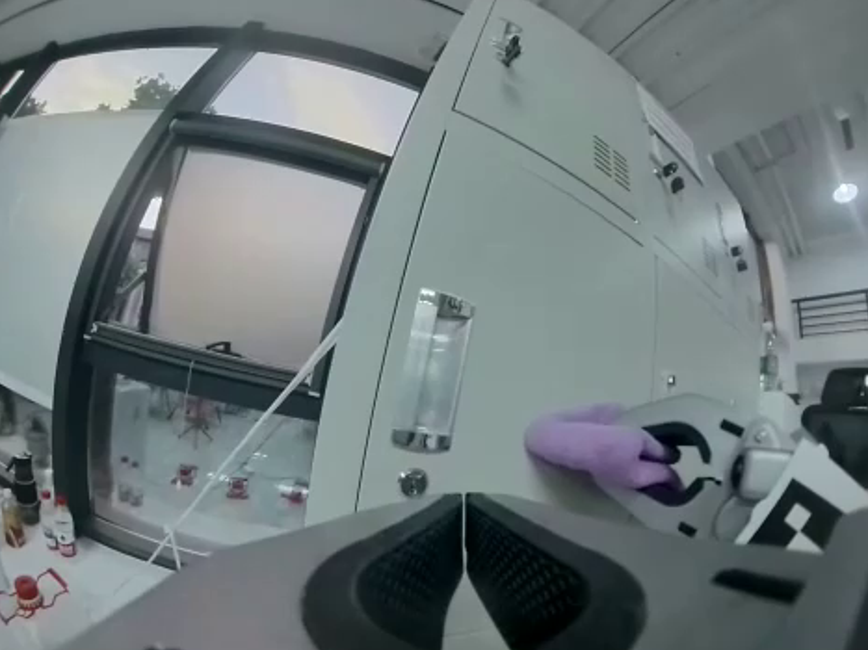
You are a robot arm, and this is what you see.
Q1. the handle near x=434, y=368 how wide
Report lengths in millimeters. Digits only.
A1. 42

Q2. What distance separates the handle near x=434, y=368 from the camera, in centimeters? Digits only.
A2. 18.6

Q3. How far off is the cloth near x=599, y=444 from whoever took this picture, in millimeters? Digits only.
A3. 160

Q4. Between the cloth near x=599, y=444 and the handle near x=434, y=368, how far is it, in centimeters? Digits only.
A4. 11.7

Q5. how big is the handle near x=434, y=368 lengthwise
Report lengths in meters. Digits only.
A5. 0.109

